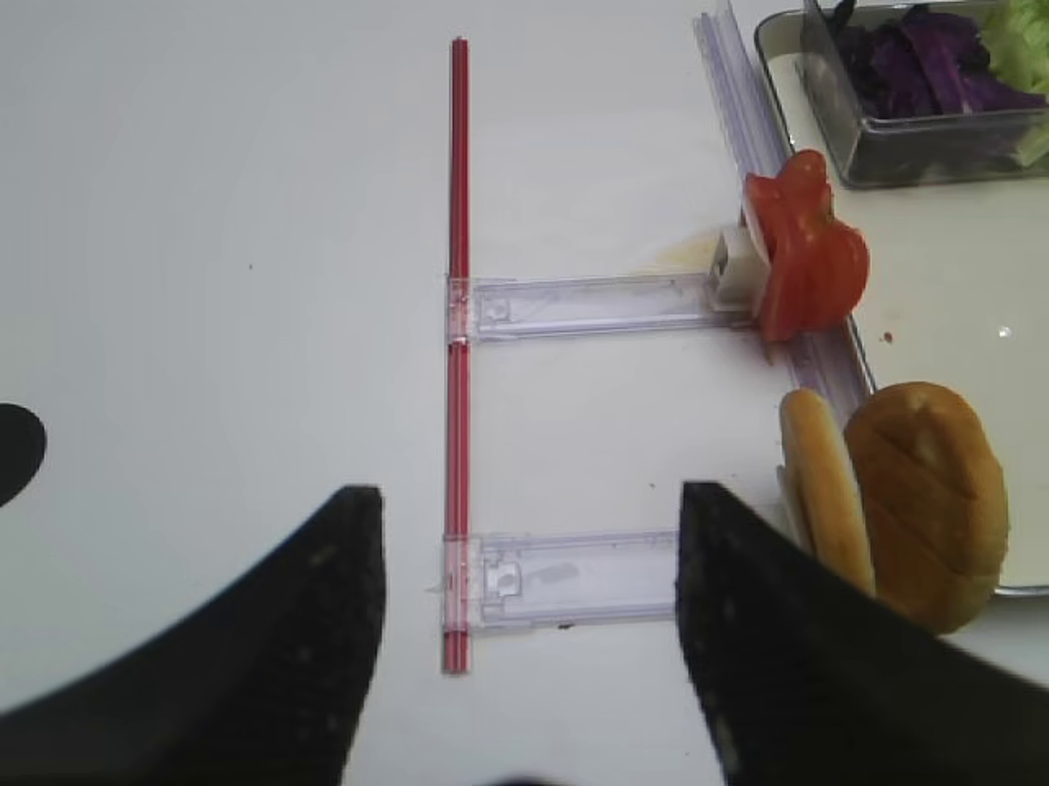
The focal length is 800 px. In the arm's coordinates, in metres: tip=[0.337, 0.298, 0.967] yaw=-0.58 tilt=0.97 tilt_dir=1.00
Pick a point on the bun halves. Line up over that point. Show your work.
Bun halves: pixel (895, 500)
Where the gripper would land: (534, 754)
Error right in the image ≈ 0.129 m
Error up in the image ≈ 0.073 m
Image right, in the arm's axes = (cos(yaw), sin(yaw)) = (cos(-0.58), sin(-0.58)) = (0.836, -0.548)
Image up, in the arm's axes = (-sin(yaw), cos(yaw)) = (0.548, 0.836)
Move = error right * image right + error up * image up = 0.129 * (0.836, -0.548) + 0.073 * (0.548, 0.836) = (0.148, -0.010) m
Target = tip + move = (0.337, 0.298) + (0.148, -0.010) = (0.485, 0.288) m
Length of the move = sqrt(0.148^2 + (-0.010)^2) = 0.148 m
Already lined up (within 0.02 m)? 0.148 >= 0.02, so no
